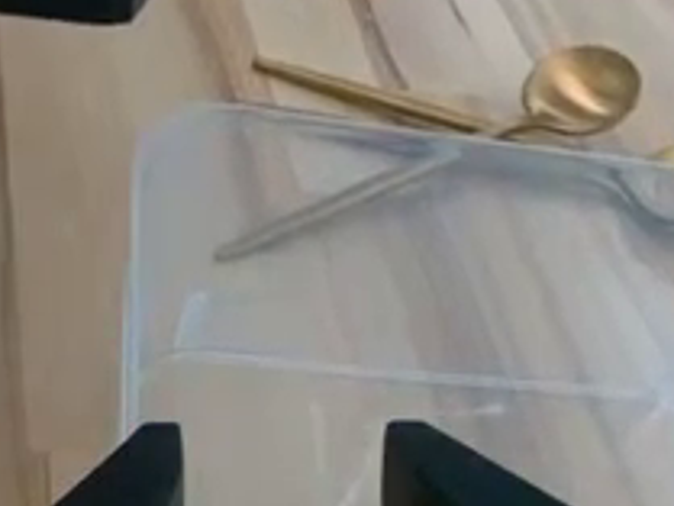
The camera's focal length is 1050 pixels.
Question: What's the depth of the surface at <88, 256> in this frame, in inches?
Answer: 12 inches or so.

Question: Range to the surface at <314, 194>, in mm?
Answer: The camera is 338 millimeters from the surface at <314, 194>.

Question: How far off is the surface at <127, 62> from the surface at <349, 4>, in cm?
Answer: 10 centimeters

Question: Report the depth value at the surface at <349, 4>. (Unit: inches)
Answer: It's 16 inches away.

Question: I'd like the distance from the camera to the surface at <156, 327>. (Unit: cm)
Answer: The depth is 28 centimeters.

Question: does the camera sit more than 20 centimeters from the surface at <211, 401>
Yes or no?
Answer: yes

